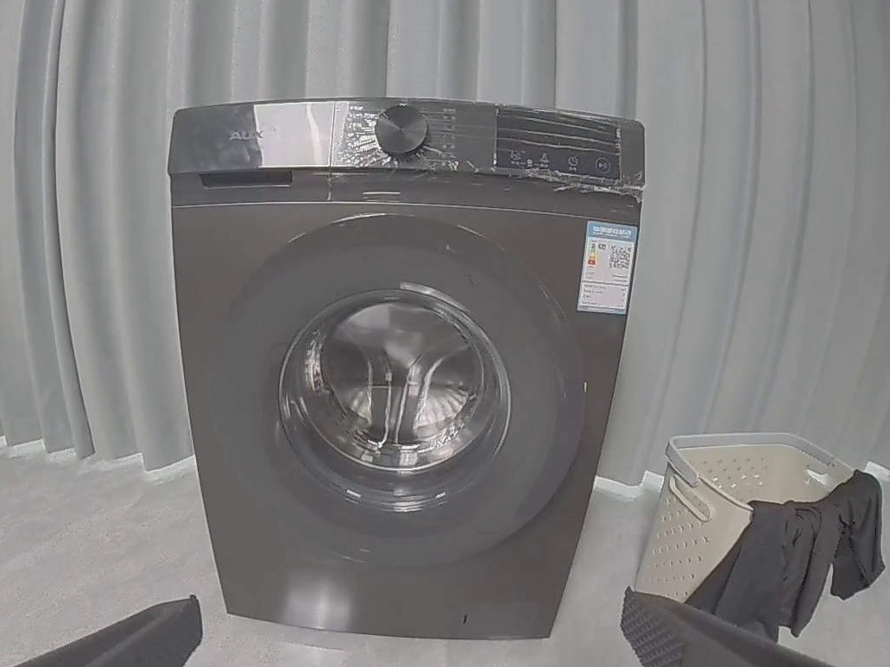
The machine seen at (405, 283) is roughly 58.4 cm across.
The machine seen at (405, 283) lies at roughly 50.9 cm from the camera.
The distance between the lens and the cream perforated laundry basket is 65.6 cm.
